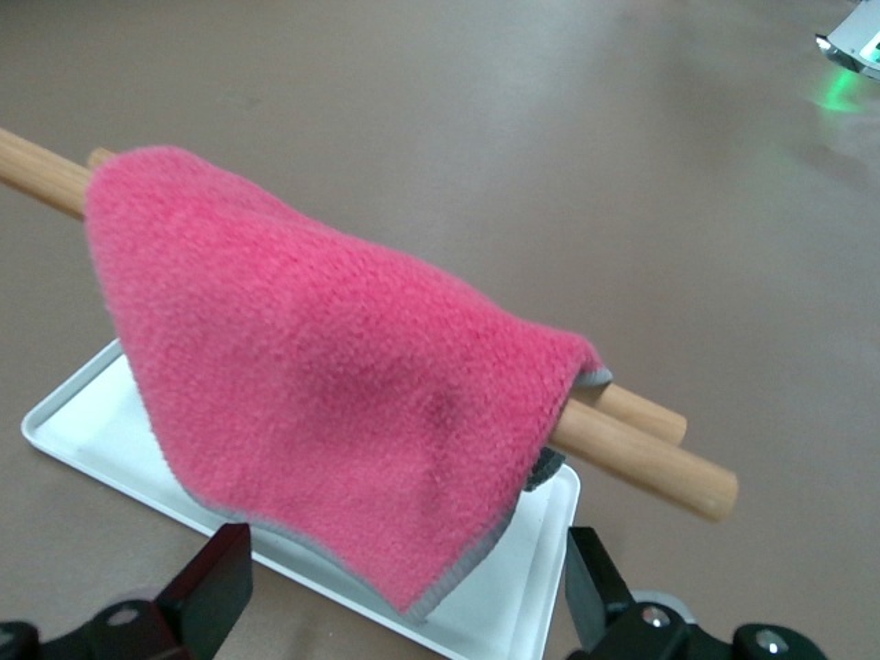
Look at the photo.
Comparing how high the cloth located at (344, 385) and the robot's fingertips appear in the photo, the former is higher.
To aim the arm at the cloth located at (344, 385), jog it 1.6cm left and 5.1cm up.
